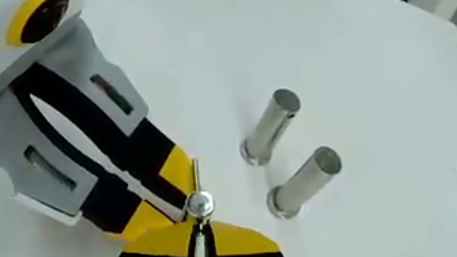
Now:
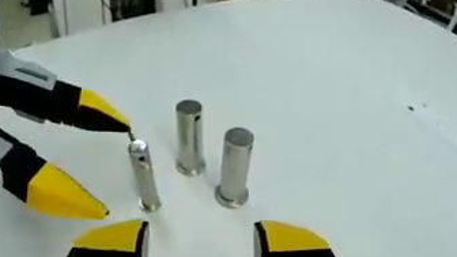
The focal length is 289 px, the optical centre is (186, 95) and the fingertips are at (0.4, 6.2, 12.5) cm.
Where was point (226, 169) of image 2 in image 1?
[295, 183]
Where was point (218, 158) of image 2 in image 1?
[290, 163]
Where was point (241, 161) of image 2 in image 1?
[315, 183]
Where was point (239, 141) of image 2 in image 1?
[327, 167]
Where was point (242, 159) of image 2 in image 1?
[317, 182]
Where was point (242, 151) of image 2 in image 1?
[323, 177]
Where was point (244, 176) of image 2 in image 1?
[308, 196]
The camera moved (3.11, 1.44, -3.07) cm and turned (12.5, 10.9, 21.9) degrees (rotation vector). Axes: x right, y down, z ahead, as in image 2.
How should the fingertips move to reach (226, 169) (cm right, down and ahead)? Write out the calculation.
In image 1: (295, 183)
Lens distortion: too large to triangulate
Depth ~ 19.2 cm
Right of the camera = (x - centre x) * depth / focal length = (226 - 186) * 19.2 / 289 = 2.7 cm
Down from the camera = (y - centre y) * depth / focal length = (169 - 95) * 19.2 / 289 = 4.9 cm
From the fingertips = (right, down, depth) - fingertips = (2.7, 4.9, 19.2) - (0.4, 6.2, 12.5) = (2.3, -1.3, 6.7) cm
Is that point where the fingertips would close? no
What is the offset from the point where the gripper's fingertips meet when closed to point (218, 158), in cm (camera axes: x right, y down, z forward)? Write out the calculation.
In image 1: (290, 163)
Lens distortion: too large to triangulate
Depth ~ 25.1 cm
Right of the camera = (x - centre x) * depth / focal length = (218 - 186) * 25.1 / 289 = 2.8 cm
Down from the camera = (y - centre y) * depth / focal length = (158 - 95) * 25.1 / 289 = 5.5 cm
From the fingertips = (right, down, depth) - fingertips = (2.8, 5.5, 25.1) - (0.4, 6.2, 12.5) = (2.4, -0.7, 12.6) cm
Is that point where the fingertips would close? no
